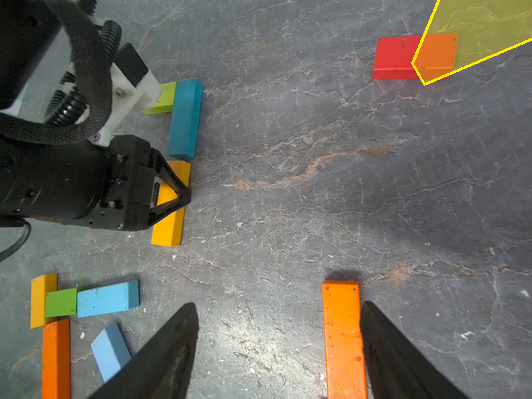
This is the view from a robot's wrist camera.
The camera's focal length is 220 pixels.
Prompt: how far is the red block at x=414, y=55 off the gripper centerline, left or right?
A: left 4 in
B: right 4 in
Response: B

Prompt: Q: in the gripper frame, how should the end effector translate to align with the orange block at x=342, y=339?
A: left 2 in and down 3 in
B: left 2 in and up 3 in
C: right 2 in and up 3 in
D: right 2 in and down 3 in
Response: D

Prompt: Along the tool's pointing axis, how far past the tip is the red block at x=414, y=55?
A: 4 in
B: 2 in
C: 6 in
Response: C

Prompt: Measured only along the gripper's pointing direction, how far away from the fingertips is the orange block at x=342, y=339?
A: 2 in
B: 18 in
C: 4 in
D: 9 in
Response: A

